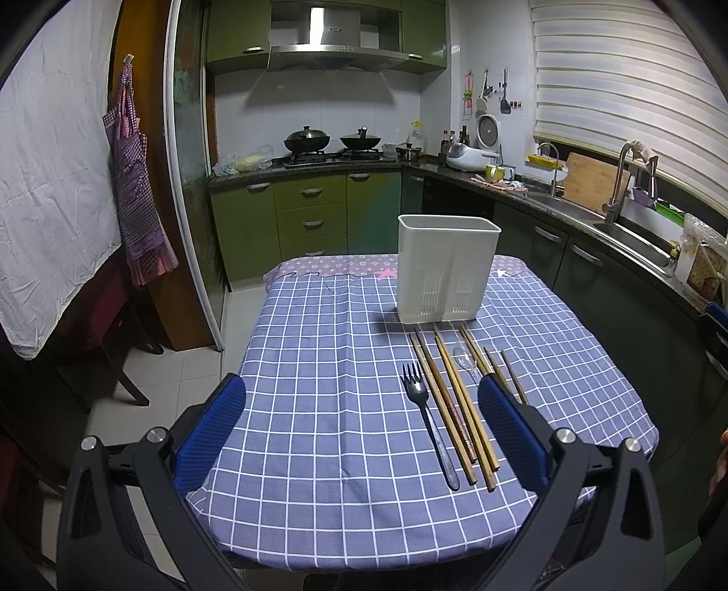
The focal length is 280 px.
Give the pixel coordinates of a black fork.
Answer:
[428,423]

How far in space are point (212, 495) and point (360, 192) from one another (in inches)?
71.50

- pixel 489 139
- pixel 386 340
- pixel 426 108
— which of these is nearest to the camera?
pixel 386 340

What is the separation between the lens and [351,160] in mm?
1767

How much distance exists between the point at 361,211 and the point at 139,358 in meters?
1.74

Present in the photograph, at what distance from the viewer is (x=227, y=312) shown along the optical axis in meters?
1.67

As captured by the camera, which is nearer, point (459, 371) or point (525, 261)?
point (459, 371)

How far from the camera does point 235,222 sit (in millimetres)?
1592

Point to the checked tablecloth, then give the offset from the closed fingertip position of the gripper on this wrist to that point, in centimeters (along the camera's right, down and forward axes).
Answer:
(328, 364), offset (-4.3, 5.2, 23.2)

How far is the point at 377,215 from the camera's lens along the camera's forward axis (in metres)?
1.91

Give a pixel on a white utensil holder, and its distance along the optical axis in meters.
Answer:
[448,272], 0.383 meters

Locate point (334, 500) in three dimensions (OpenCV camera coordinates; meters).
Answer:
(-0.024, 0.187, 0.211)

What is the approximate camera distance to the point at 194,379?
1190 millimetres

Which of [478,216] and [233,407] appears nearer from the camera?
[233,407]

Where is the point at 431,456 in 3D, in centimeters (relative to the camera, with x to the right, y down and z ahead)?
(7.2, 16.2, 24.9)

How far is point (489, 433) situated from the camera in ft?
0.87

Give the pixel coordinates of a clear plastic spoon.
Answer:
(465,362)

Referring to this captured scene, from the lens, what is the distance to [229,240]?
5.390 ft

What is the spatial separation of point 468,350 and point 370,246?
1727 millimetres

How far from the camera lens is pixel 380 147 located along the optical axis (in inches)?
83.26

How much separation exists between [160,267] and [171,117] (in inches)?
26.61
